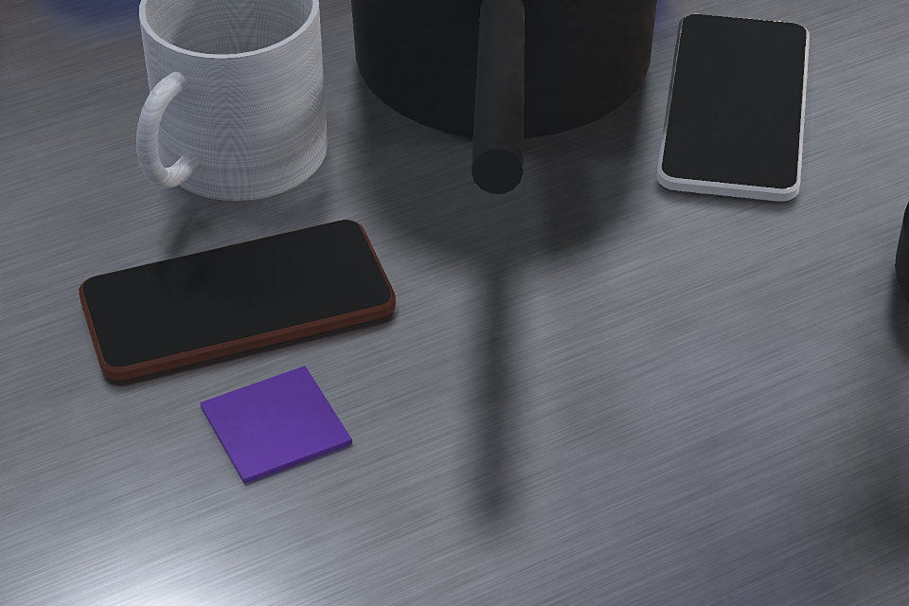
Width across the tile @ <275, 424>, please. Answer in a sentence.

The span of the tile @ <275, 424> from edge to edge is 52 millimetres.

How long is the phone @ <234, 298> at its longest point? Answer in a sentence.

In the real world, the longest dimension of the phone @ <234, 298> is about 142 millimetres.

